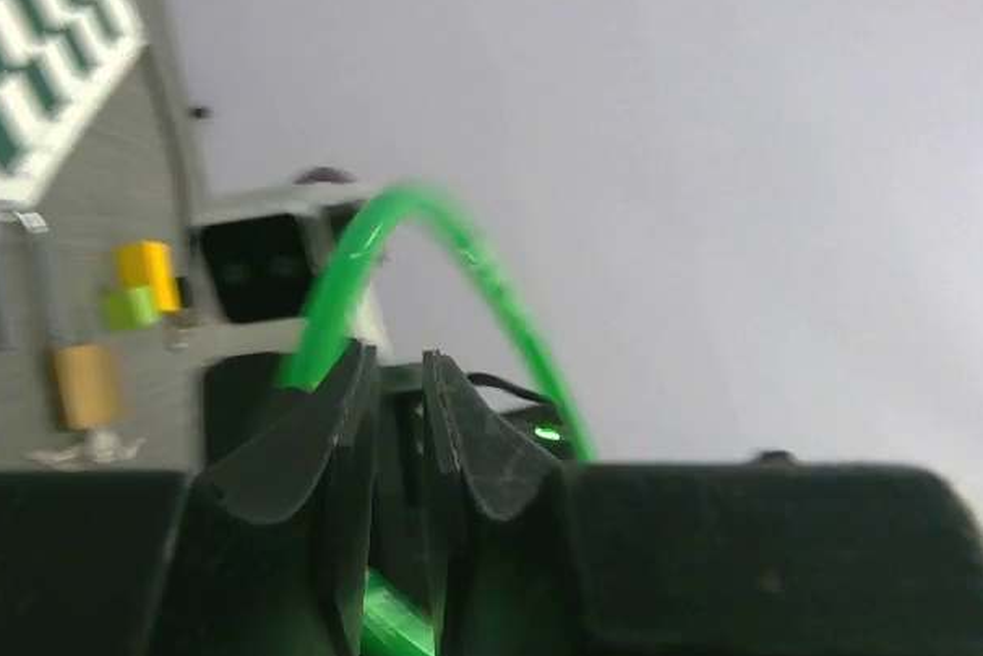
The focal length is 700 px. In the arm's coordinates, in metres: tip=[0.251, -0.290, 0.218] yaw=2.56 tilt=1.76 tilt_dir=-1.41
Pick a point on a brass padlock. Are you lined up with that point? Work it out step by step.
Brass padlock: at (86, 384)
Spot straight below the gripper: left of the image
Offset right in the image ≈ 0.018 m
Offset up in the image ≈ 0.235 m
Image right, in the arm's axes = (cos(yaw), sin(yaw)) = (cos(2.56), sin(2.56)) = (-0.836, 0.549)
Image up, in the arm's axes = (-sin(yaw), cos(yaw)) = (-0.549, -0.836)
Move = offset right × image right + offset up × image up = 0.018 × (-0.836, 0.549) + 0.235 × (-0.549, -0.836) = (-0.144, -0.187) m
New position = tip + move = (0.251, -0.290) + (-0.144, -0.187) = (0.107, -0.477) m
Distance to move = √((-0.144)² + (-0.187)²) = 0.236 m
Lined up (within 0.02 m)? 0.236 ≥ 0.02, so no
